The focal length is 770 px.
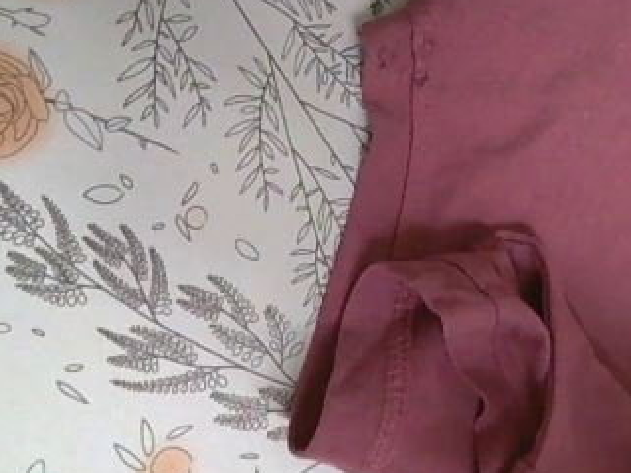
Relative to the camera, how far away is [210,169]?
215 millimetres

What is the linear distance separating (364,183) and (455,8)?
61mm

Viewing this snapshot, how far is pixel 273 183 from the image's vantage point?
221mm

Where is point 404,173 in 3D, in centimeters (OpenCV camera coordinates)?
(2.8, -1.9, 23.4)

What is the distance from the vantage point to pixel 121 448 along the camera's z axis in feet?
0.697

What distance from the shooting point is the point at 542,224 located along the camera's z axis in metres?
0.253

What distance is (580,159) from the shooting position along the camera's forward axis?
0.257m

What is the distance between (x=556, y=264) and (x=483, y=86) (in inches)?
2.61

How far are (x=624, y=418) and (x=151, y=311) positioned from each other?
0.486ft

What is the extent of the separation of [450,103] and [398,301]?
0.064m

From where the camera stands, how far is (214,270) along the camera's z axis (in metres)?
0.217

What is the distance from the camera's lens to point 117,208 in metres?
0.208

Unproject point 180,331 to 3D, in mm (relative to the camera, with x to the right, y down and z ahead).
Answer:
(-35, 25, 216)

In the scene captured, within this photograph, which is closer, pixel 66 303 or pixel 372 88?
pixel 66 303

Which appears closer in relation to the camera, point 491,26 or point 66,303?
point 66,303

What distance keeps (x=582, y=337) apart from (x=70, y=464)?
157 millimetres

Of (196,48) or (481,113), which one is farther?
(481,113)

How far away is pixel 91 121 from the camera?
8.06 inches

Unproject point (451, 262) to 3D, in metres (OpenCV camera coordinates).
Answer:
(0.040, 0.007, 0.223)

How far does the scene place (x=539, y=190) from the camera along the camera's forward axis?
251 millimetres

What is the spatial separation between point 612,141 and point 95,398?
0.184 metres
